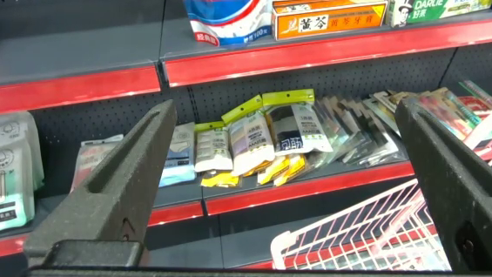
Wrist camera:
(1) width of the box near [339, 15]? Reply in plain English.
Solution: To grasp the box near [339, 15], the gripper must open about 1.9 inches.
(2) real length of the box near [339, 15]? Reply in plain English.
Solution: Judging from the image, the box near [339, 15] is about 7.4 inches long.
(3) Looking at this photo, what's the depth of the box near [339, 15]? Reply in plain English.
Solution: The box near [339, 15] sits 17.9 inches from the camera.
